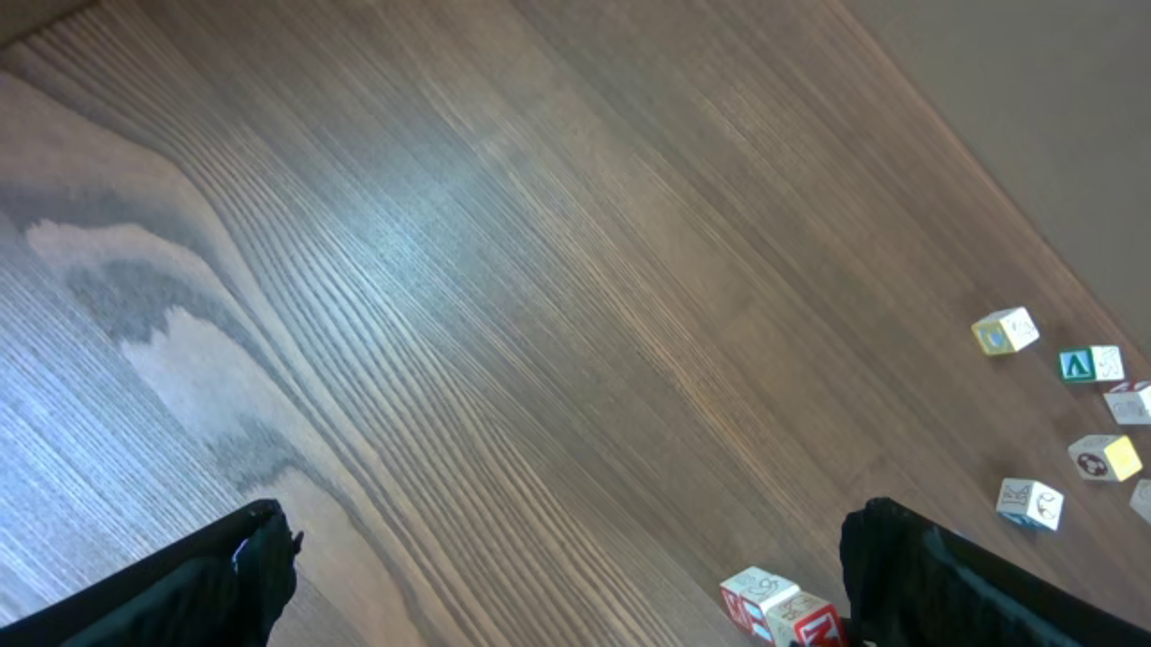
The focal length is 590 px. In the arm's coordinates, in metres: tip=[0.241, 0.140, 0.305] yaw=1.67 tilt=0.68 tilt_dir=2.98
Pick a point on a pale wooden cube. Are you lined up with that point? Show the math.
Pale wooden cube: at (758, 590)
Spot straight below the gripper: (478, 463)
Error right in the picture ≈ 0.184 m
Error up in the picture ≈ -0.082 m
Picture right, in the arm's axes = (cos(yaw), sin(yaw)) = (cos(1.67), sin(1.67)) = (-0.099, 0.995)
Picture up, in the arm's axes = (-sin(yaw), cos(yaw)) = (-0.995, -0.099)
Move = error right * picture right + error up * picture up = 0.184 * (-0.099, 0.995) + (-0.082) * (-0.995, -0.099) = (0.063, 0.191) m
Target = tip + move = (0.241, 0.140) + (0.063, 0.191) = (0.304, 0.331) m
Distance to move = sqrt(0.063^2 + 0.191^2) = 0.201 m
Lined up (within 0.02 m)? 0.201 >= 0.02, so no
